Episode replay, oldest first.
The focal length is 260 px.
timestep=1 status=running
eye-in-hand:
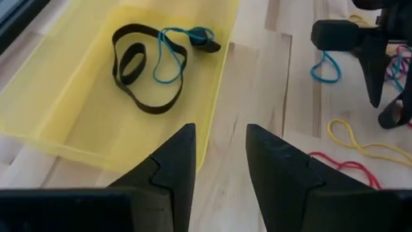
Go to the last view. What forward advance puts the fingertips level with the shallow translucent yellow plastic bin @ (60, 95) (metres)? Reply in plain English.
About 0.182 m along the axis.
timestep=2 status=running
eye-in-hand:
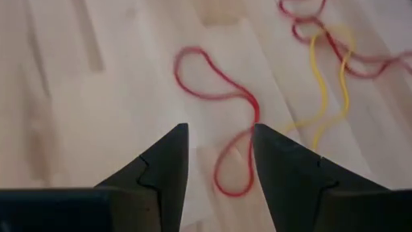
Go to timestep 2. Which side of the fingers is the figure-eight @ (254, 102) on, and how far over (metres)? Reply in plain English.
Close to 0.036 m to the right.
